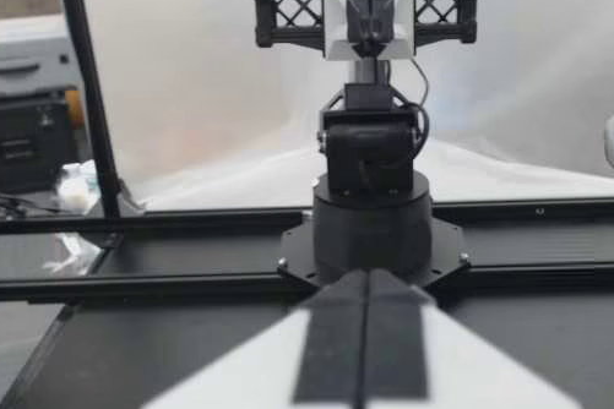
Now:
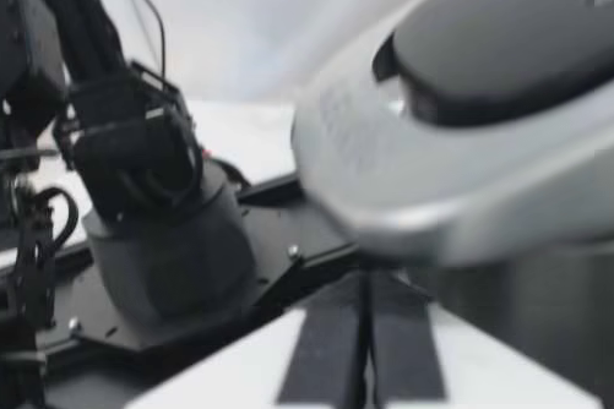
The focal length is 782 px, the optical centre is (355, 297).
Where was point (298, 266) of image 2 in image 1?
[465, 269]
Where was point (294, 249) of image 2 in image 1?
[465, 255]
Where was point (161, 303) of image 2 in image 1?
[356, 264]
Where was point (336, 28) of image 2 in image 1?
[536, 97]
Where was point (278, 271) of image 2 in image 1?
[449, 268]
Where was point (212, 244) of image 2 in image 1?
[408, 231]
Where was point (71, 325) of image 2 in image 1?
[280, 262]
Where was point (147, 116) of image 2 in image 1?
[396, 122]
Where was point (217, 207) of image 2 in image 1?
[418, 206]
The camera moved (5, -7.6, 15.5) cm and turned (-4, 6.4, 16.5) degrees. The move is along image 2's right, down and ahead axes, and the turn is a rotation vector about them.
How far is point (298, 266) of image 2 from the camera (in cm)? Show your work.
Match in image 1: (465, 269)
Lens distortion: small
Without the rotation = (465, 269) rotated by (4, -6.4, -16.5) degrees = (358, 198)
Parallax in y = 198 − 266 = -68 px
Pixels from centre = 198 − 297 = -99 px
Depth = (focal length × move down − pixels from centre × move ahead) / parallax = (782 × (-7.6) − (-99) × 15.5) / (-68) = (-5943.2 − (-1534.5)) / (-68) = -4408.7 / (-68) = 64.8 cm
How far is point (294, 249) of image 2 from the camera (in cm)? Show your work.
Match in image 1: (465, 255)
Lens distortion: small
Without the rotation = (465, 255) rotated by (4, -6.4, -16.5) degrees = (354, 184)
Parallax in y = 184 − 249 = -65 px
Pixels from centre = 184 − 297 = -113 px
Depth = (focal length × move down − pixels from centre × move ahead) / parallax = (782 × (-7.6) − (-113) × 15.5) / (-65) = (-5943.2 − (-1751.5)) / (-65) = -4191.7 / (-65) = 64.5 cm
